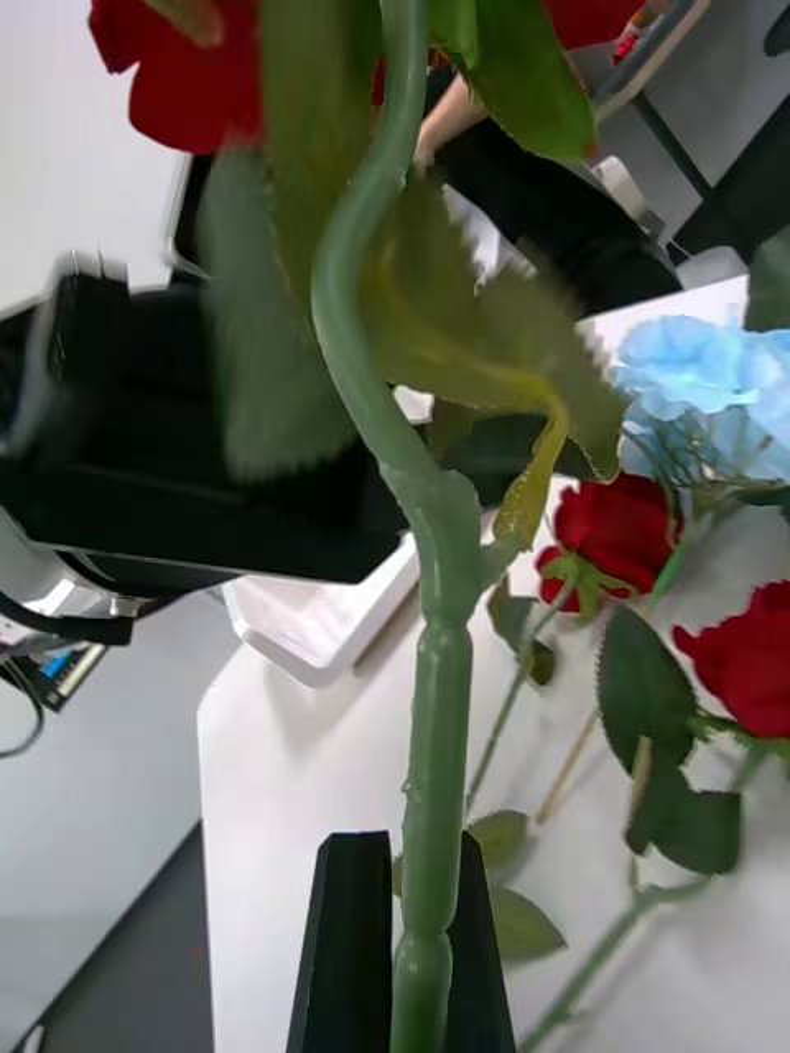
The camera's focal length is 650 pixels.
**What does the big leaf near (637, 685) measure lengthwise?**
Around 6.2 centimeters, longest side.

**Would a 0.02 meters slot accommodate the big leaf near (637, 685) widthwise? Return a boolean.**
False

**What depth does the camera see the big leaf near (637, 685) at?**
Its depth is about 26.3 centimeters.

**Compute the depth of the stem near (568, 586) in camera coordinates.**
I'd say 40.1 centimeters.

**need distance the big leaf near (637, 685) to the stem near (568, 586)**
~14.1 centimeters

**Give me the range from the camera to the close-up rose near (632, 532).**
About 37.4 centimeters.

